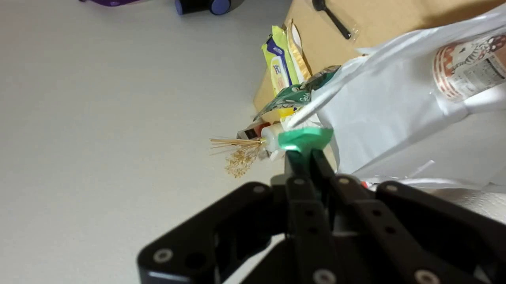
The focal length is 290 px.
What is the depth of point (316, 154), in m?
0.16
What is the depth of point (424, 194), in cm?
11.8
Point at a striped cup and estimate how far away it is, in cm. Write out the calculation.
Position in the image: (470, 67)
Opposite edges: (466, 42), (478, 92)
Span in the image = sqrt((478 - 466)**2 + (92 - 42)**2) = 51 px
Physical span ~ 6.2 cm
Depth = focal length * physical span / span in the image = 290 * 6.2 / 51 = 35.3 cm
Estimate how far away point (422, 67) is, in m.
0.38
